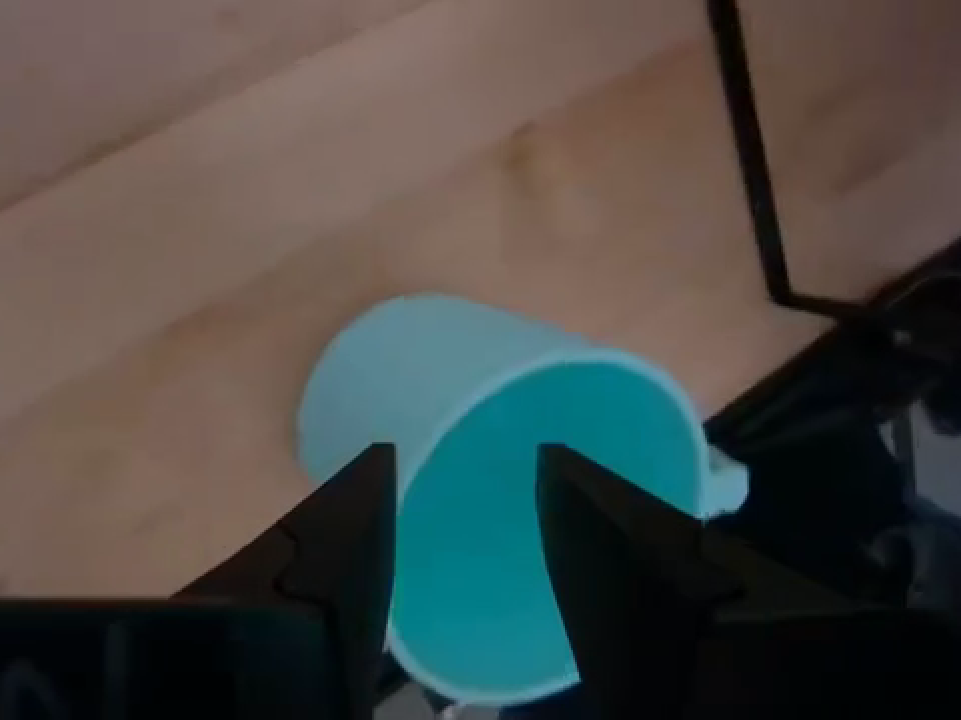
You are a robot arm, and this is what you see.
[INFO] range to the turquoise plastic mug from gripper tips: 32 millimetres
